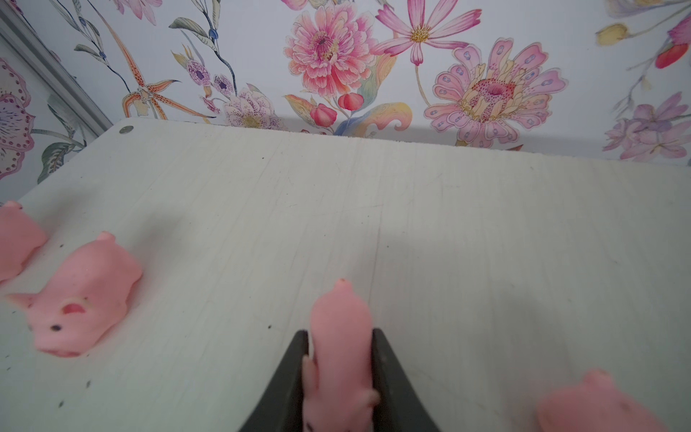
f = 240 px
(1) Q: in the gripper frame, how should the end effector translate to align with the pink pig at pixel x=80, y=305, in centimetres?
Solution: 10.8 centimeters left and 0.9 centimeters up.
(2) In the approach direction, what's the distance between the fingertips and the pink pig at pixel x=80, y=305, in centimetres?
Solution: About 0.9 centimeters along the axis.
